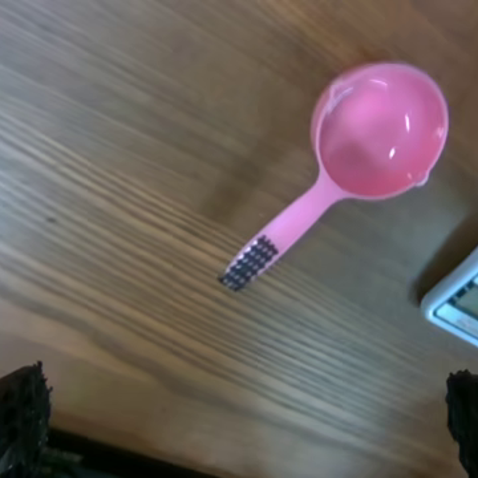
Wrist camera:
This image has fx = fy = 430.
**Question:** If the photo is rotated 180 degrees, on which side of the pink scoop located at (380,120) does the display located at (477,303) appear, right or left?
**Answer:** Left.

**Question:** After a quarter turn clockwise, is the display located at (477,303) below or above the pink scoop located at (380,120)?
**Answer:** Below.

